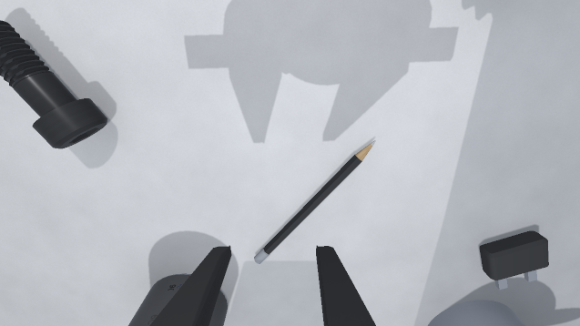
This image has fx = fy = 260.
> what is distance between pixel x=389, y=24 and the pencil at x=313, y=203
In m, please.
around 0.117 meters
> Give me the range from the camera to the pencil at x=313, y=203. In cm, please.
around 17.7 centimeters
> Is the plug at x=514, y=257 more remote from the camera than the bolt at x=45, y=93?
yep
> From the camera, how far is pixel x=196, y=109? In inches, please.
around 6.3 inches
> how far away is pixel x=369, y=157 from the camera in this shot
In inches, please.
around 6.8 inches
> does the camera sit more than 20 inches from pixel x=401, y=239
nope
